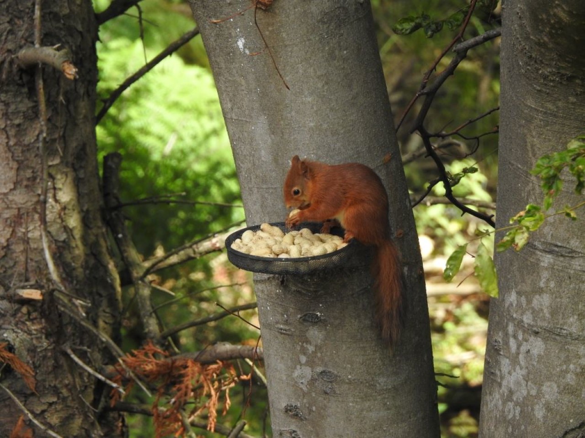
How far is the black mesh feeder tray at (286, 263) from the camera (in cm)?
1300.9
